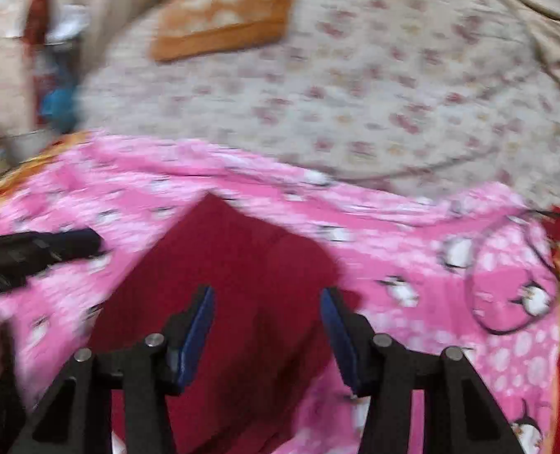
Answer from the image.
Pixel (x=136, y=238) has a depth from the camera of 333 millimeters.
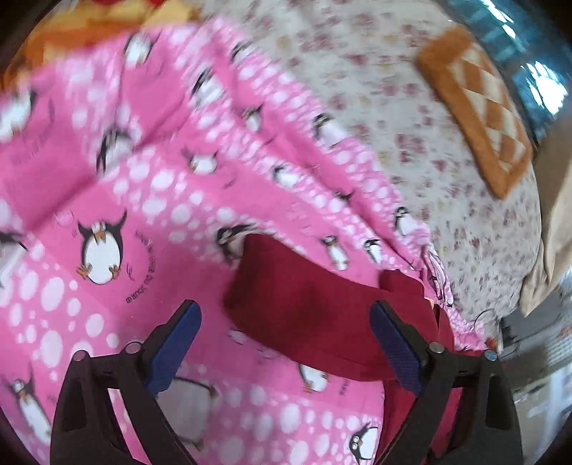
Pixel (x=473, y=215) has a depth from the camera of 384 millimeters.
